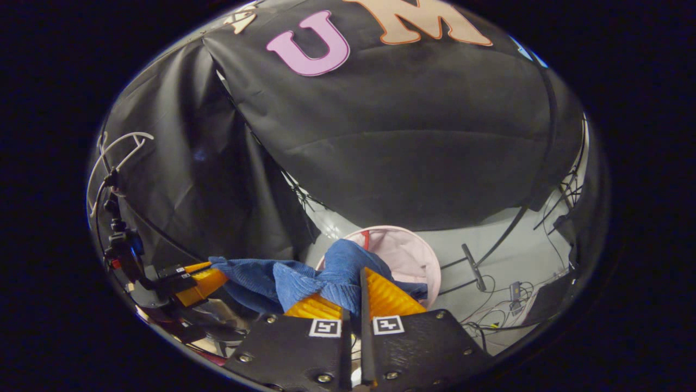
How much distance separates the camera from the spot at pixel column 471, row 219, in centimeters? ~77.5 centimeters
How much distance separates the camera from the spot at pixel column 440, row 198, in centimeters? ~68.4 centimeters
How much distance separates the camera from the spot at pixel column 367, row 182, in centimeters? ~70.1 centimeters
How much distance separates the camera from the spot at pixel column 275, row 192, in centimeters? ~71.4 centimeters
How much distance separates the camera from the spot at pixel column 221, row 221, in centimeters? ~53.6 centimeters
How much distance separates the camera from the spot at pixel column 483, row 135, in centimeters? ~37.5 centimeters
